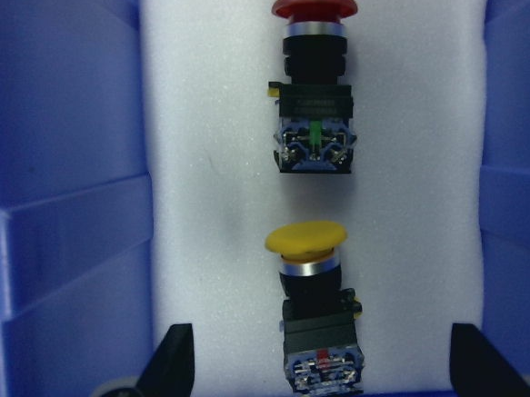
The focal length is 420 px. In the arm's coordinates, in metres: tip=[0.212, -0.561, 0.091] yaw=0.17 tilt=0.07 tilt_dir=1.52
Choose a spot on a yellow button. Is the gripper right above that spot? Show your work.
Yellow button: at (302, 242)
Going straight down, the gripper lands at: (320, 303)
Offset right in the image ≈ -0.007 m
Offset up in the image ≈ 0.029 m
Image right, in the arm's axes = (cos(yaw), sin(yaw)) = (cos(0.17), sin(0.17)) = (0.986, 0.169)
Image up, in the arm's axes = (-sin(yaw), cos(yaw)) = (-0.169, 0.986)
Move = offset right × image right + offset up × image up = -0.007 × (0.986, 0.169) + 0.029 × (-0.169, 0.986) = (-0.012, 0.027) m
Target = tip + move = (0.212, -0.561) + (-0.012, 0.027) = (0.200, -0.534) m
Length of the move = √((-0.012)² + 0.027²) = 0.030 m
Lined up (within 0.02 m)? 0.030 ≥ 0.02, so no
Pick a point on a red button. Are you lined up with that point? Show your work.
Red button: at (312, 5)
Going straight down, the gripper lands at: (320, 303)
Offset right in the image ≈ -0.002 m
Offset up in the image ≈ 0.131 m
Image right, in the arm's axes = (cos(yaw), sin(yaw)) = (cos(0.17), sin(0.17)) = (0.986, 0.169)
Image up, in the arm's axes = (-sin(yaw), cos(yaw)) = (-0.169, 0.986)
Move = offset right × image right + offset up × image up = -0.002 × (0.986, 0.169) + 0.131 × (-0.169, 0.986) = (-0.024, 0.129) m
Target = tip + move = (0.212, -0.561) + (-0.024, 0.129) = (0.188, -0.432) m
Length of the move = √((-0.024)² + 0.129²) = 0.131 m
Lined up (within 0.02 m)? 0.131 ≥ 0.02, so no
